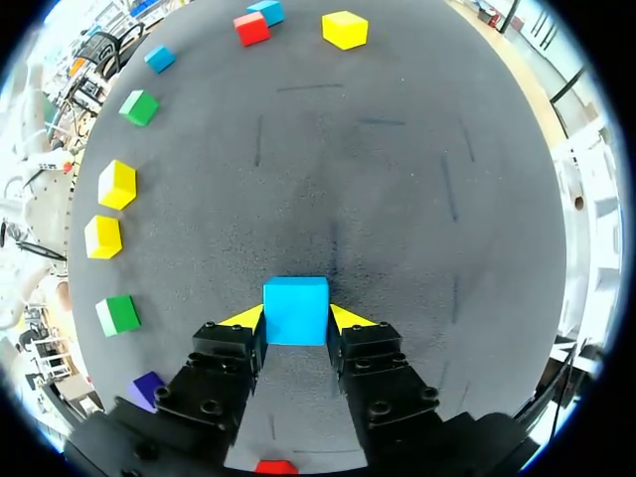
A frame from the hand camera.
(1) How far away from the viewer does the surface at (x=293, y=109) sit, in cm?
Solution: It's 13.5 centimetres away.
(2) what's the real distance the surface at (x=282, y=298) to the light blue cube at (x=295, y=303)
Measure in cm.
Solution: Close to 0.6 centimetres.
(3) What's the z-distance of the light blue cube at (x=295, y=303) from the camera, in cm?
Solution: 8.9 centimetres or so.
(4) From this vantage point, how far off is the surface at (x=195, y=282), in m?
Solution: I'd say 0.129 metres.
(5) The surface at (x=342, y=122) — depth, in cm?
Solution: It's roughly 12.9 centimetres from the lens.
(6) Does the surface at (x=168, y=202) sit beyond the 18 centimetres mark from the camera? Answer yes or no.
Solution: No.
